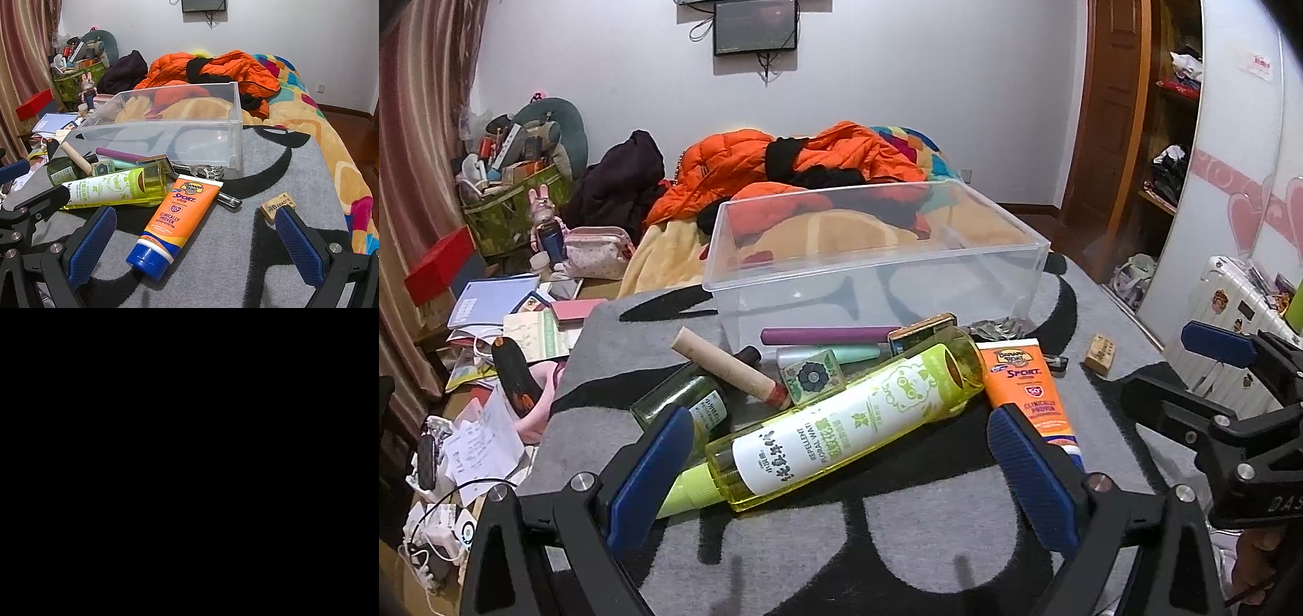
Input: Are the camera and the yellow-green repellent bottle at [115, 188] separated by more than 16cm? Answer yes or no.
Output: Yes.
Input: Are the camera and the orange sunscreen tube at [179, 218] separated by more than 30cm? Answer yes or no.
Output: No.
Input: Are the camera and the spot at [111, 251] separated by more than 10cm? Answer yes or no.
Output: Yes.
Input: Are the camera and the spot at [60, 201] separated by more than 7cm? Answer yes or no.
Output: Yes.
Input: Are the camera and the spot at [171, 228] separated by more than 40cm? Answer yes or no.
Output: No.
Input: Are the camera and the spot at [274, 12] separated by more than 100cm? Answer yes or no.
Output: Yes.
